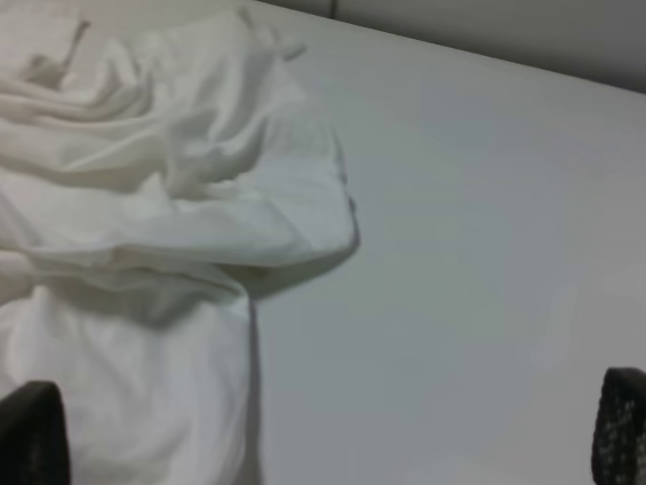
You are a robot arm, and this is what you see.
What's the camera depth reading for point [74, 94]? Reply in plain English. Looks like 21.7 inches.
What is the depth value of point [106, 104]? Reply in plain English. Roughly 21.6 inches.
Depth reading at point [151, 297]? Reply in plain English. About 16.0 inches.
Identify the one closer to the camera: point [94, 213] or point [74, 32]. Reply in plain English. Point [94, 213].
What depth does the camera see point [241, 312] at? Reply in plain English. Maybe 16.4 inches.
Let me check the distance from point [151, 297] to point [106, 104]. Reply in plain English. 8.4 inches
